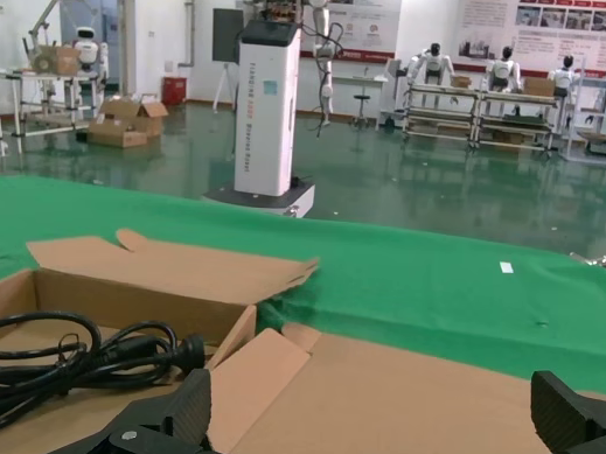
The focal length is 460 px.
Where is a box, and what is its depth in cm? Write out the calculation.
Position in the image: (535, 86)
Edge pixels: (523, 86), (553, 88)
Apparent size = √((553 − 523)² + (88 − 86)²) = 30 px
Physical size ≈ 35.1 cm
Depth = focal length × physical size / apparent size = 460 × 35.1 / 30 = 538.2 cm
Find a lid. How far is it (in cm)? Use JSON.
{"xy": [195, 271], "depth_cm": 57.4}
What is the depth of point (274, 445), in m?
0.324
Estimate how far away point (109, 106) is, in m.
4.867
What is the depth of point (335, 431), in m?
0.350
